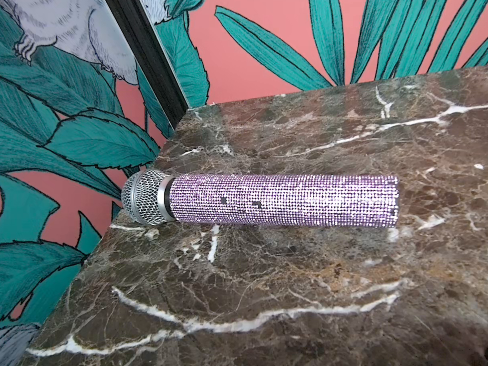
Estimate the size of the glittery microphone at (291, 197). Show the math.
Actual size ≈ 22.8 cm
Endpoints: (121, 196), (397, 199)
Apparent size = √((397 - 121)² + (199 - 196)²) = 276 px
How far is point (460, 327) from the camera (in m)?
0.15
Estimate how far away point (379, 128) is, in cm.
28.3
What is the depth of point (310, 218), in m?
0.20
